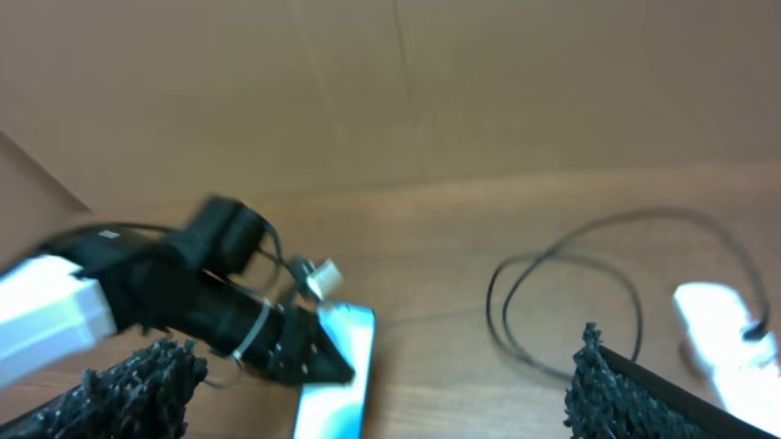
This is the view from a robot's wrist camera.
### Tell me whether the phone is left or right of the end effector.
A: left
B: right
A: left

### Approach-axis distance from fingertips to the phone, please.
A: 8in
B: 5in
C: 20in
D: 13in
A: 8in

